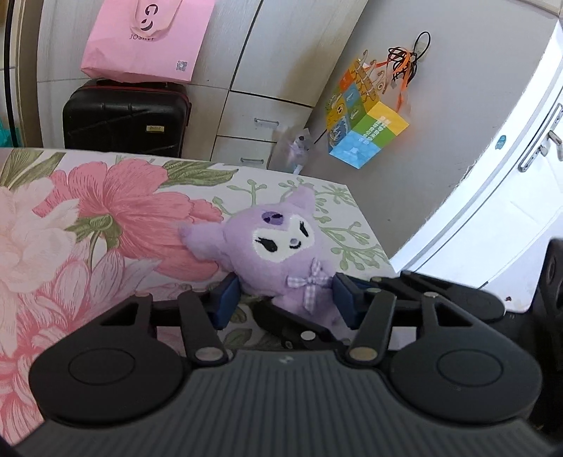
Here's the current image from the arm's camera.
Q1. Give me the depth of the colourful gift bag at x=366, y=137.
(a) 0.59 m
(b) 1.27 m
A1. a

Q2. distance from camera to the spot at x=407, y=91?
(a) 1.18 m
(b) 0.57 m
(c) 0.13 m
(d) 0.27 m
A2. b

Q3. Quick one: depth of the floral-cloth bench at x=105, y=218?
(a) 0.35 m
(b) 0.16 m
A3. b

Q4. How far is the spot at x=373, y=380 from where the picture was taken? [m] No need to be exact.
A4. 0.05 m

Q5. Can you tell me whether the spot at x=221, y=194 or the spot at x=388, y=141 is closer to the camera?
(a) the spot at x=221, y=194
(b) the spot at x=388, y=141
A5. a

Q6. Please tell me the depth of the spot at x=172, y=183 as seen from the camera.
(a) 0.12 m
(b) 0.21 m
A6. b

